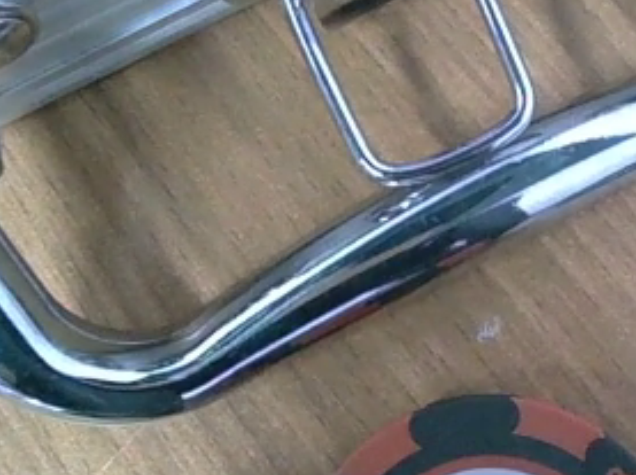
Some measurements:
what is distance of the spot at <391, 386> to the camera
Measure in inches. 3.9 inches.
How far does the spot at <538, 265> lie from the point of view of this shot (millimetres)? 100 millimetres.
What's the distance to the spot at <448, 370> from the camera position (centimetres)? 10.0 centimetres.
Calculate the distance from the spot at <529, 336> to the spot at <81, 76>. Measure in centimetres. 5.9 centimetres.
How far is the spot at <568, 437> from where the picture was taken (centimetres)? 8.7 centimetres.
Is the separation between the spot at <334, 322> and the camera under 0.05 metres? No.
